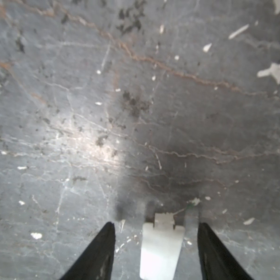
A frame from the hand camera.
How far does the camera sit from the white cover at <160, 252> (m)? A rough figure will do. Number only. 0.10
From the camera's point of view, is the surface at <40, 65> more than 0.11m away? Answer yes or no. no
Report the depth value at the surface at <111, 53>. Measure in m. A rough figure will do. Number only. 0.07
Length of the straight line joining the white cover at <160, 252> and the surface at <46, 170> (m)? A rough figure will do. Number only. 0.09
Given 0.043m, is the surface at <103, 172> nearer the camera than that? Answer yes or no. no
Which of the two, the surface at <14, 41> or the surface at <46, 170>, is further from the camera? surface at <46, 170>
